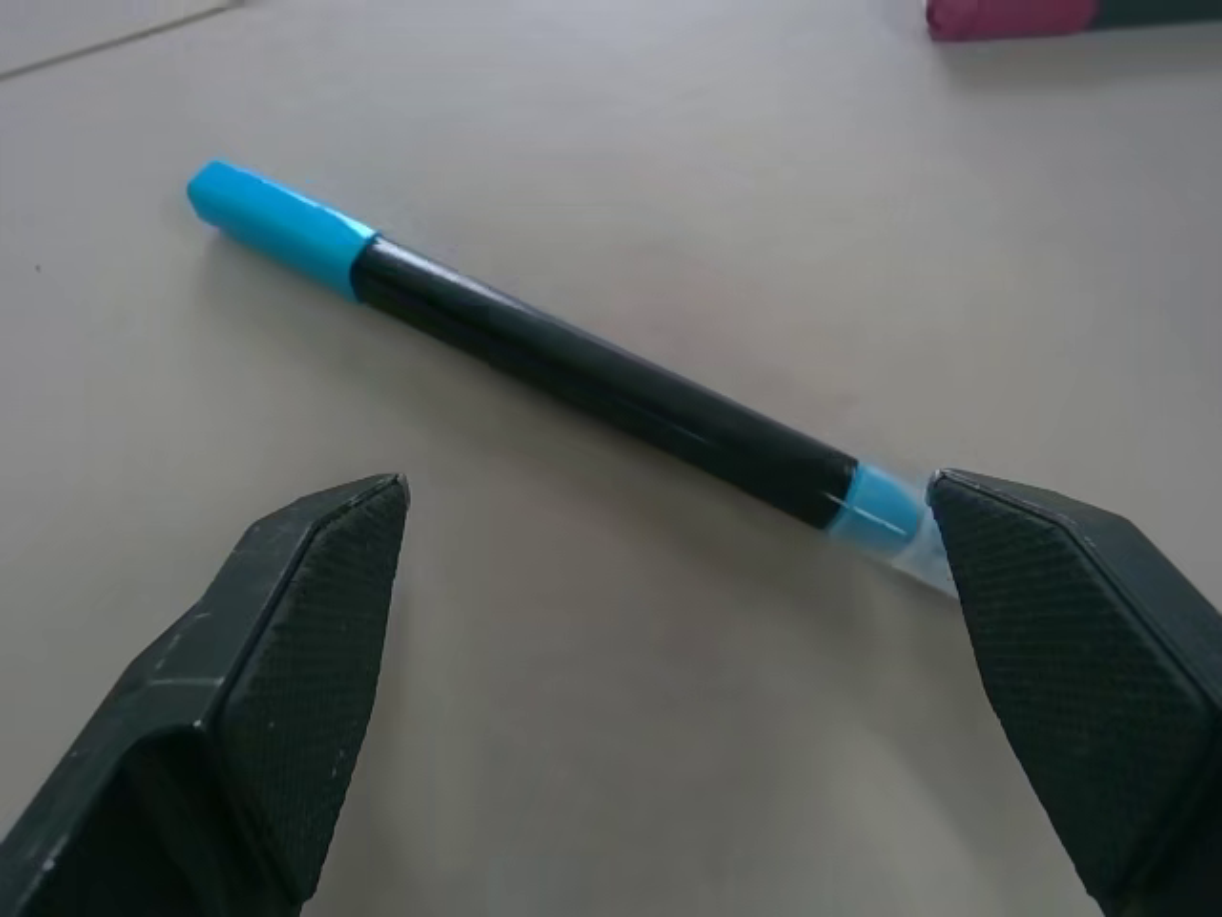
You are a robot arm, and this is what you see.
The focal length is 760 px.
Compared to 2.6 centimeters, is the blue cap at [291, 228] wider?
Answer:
No
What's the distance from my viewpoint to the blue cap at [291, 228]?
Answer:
From where the picture was taken, the blue cap at [291, 228] is about 120 millimeters away.
